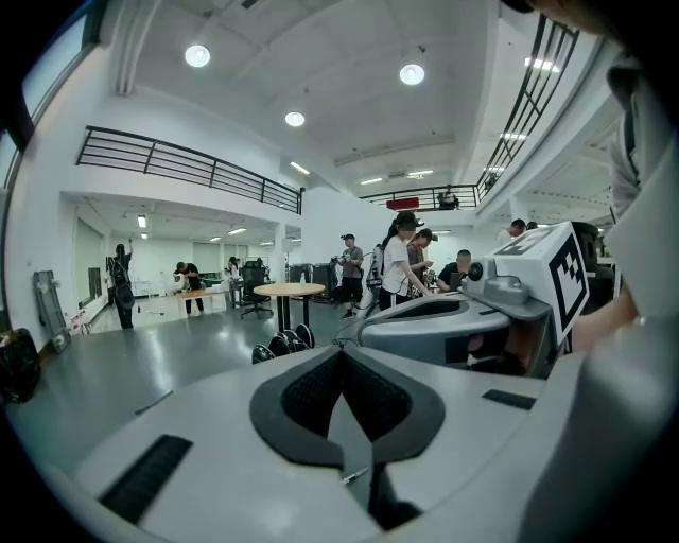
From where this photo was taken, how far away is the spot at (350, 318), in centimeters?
The camera is 308.0 centimeters from the spot at (350, 318).

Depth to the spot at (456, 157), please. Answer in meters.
Approximately 5.180 meters.

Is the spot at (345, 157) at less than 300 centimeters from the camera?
no

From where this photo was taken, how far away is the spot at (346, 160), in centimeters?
It's about 635.5 centimeters away.

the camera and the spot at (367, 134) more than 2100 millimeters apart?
yes

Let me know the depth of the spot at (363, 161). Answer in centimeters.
Roughly 644.9 centimeters from the viewpoint.

